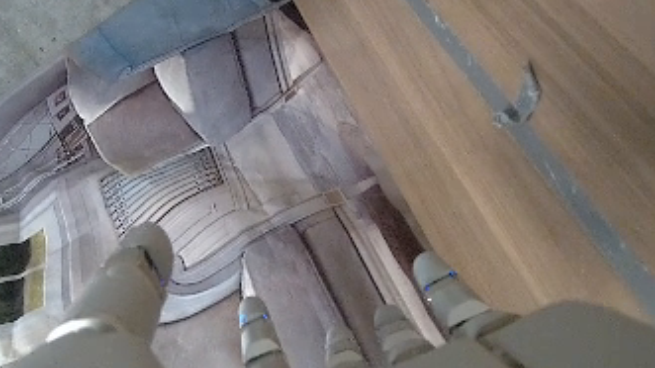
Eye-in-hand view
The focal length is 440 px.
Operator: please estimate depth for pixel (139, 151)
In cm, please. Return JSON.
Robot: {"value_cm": 70.7}
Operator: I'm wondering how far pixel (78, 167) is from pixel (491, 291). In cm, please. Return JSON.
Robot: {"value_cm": 66.6}
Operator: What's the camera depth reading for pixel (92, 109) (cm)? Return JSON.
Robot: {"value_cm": 75.9}
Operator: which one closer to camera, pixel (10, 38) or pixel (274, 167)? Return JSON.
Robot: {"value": "pixel (274, 167)"}
